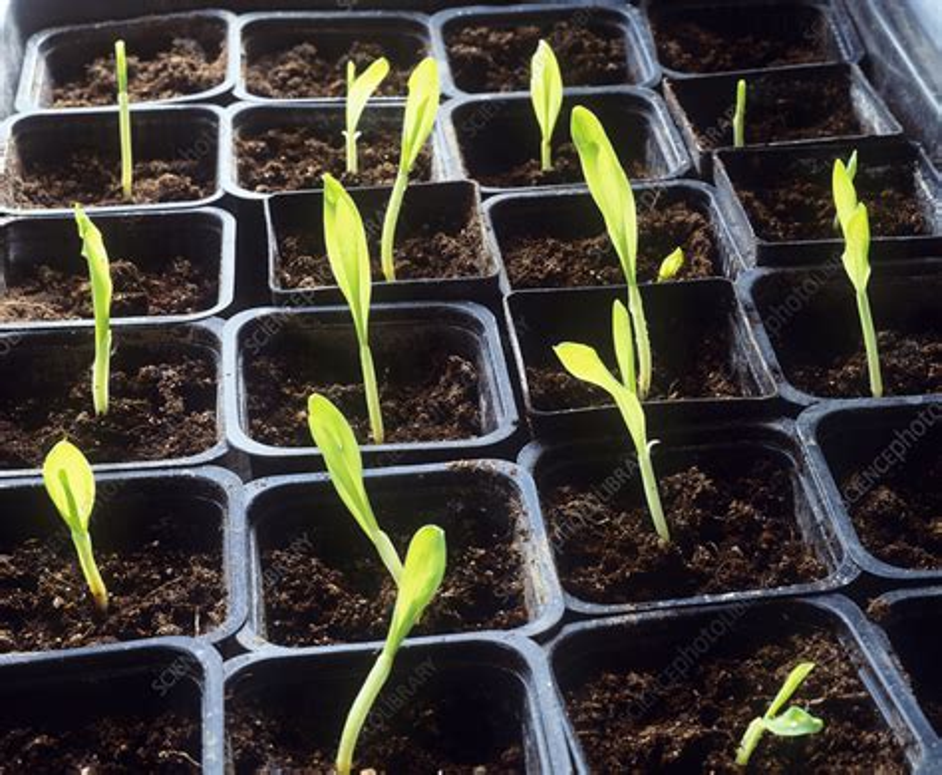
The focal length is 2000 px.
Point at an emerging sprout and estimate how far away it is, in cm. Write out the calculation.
Position in the image: (615, 221)
Opposite edges: (585, 108), (646, 396)
Size in pixels = √((646 − 585)² + (396 − 108)²) = 294 px
True size ≈ 8.5 cm
Distance from the camera = focal length × true size ÷ size in pixels = 2000 × 8.5 ÷ 294 = 57.8 cm
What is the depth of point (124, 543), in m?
0.589
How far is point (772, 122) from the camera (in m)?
0.779
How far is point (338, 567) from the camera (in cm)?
58.5
